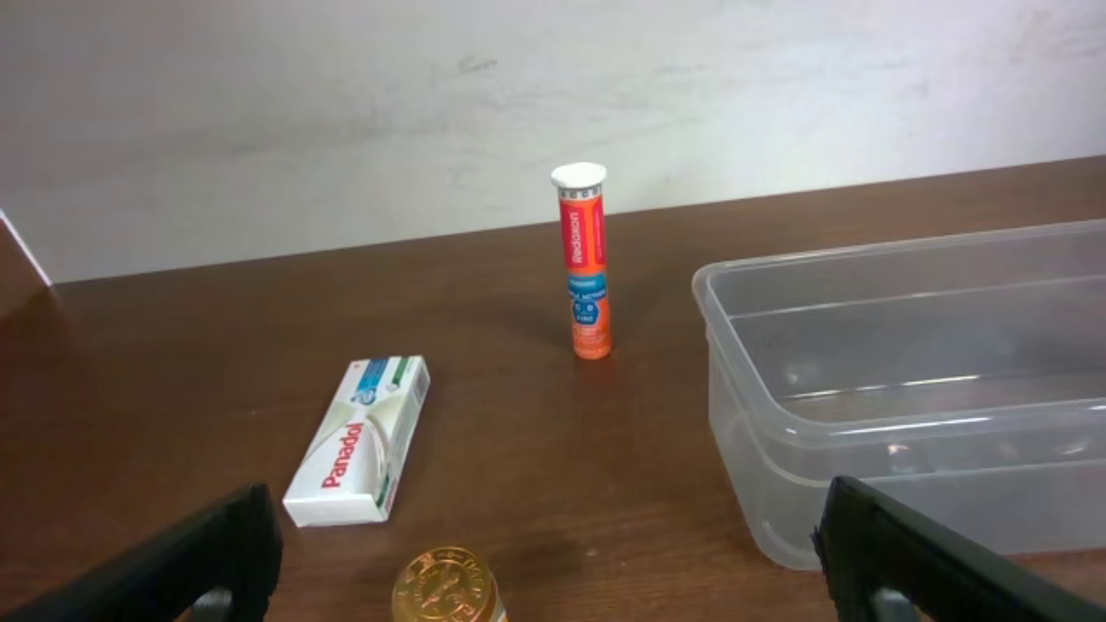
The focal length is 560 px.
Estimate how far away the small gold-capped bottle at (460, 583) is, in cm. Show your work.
Physical size ~ 3.9 cm
Endpoints: (394, 583), (496, 583)
Size in pixels = 496 - 394 = 102 px
Distance from the camera = focal length * physical size / size in pixels = 560 * 3.9 / 102 = 21.4 cm
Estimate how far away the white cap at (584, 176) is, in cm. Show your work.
Physical size ~ 3.2 cm
Endpoints: (552, 176), (603, 176)
Size in pixels = 603 - 552 = 51 px
Distance from the camera = focal length * physical size / size in pixels = 560 * 3.2 / 51 = 35.1 cm
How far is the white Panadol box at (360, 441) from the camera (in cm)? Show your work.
Physical size ~ 5.5 cm
Endpoints: (318, 428), (405, 455)
Size in pixels = sqrt((405 - 318)**2 + (455 - 428)**2) = 91 px
Distance from the camera = focal length * physical size / size in pixels = 560 * 5.5 / 91 = 33.8 cm
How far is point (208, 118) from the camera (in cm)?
54.8
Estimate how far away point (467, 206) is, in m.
0.611
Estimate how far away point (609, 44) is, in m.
0.535
